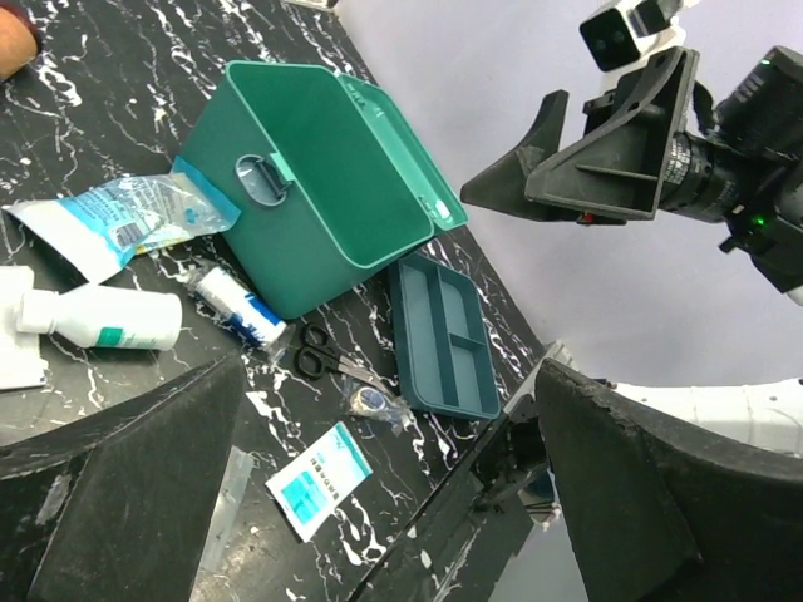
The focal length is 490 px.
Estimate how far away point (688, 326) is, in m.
0.76
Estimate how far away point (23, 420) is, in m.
0.32
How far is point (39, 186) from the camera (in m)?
0.39
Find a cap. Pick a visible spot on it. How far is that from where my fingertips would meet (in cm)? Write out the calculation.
Where the fingertips would meet: at (386, 367), depth ≈ 14.9 cm
Cap: at (38, 307), depth ≈ 31.8 cm
Forward = object depth - fingertip depth = 31.8 - 14.9 = 16.9 cm
Right of the fingertips ≈ -23.0 cm
Down from the fingertips ≈ -1.7 cm
Distance = √(forward² + right² + down²) = √(16.9² + (-23.0)² + (-1.7)²) = 28.6 cm
